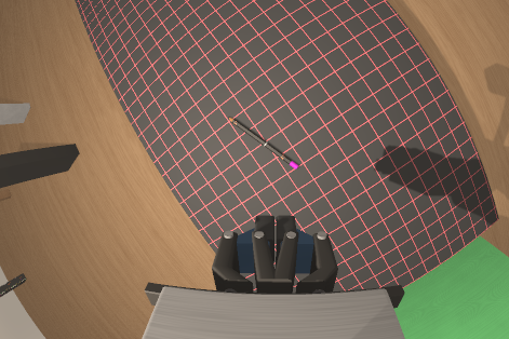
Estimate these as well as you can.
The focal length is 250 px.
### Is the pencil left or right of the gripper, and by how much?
left 1.9 cm

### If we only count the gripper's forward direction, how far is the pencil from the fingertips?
about 26.4 cm

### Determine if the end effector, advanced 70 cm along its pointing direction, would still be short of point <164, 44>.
no

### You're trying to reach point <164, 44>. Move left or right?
left

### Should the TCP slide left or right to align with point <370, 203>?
right

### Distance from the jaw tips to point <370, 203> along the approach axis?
about 22.5 cm

